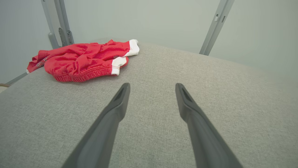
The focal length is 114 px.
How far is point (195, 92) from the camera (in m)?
0.245
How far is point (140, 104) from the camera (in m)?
0.206
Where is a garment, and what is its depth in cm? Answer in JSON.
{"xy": [86, 59], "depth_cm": 21.6}
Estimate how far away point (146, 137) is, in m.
0.167
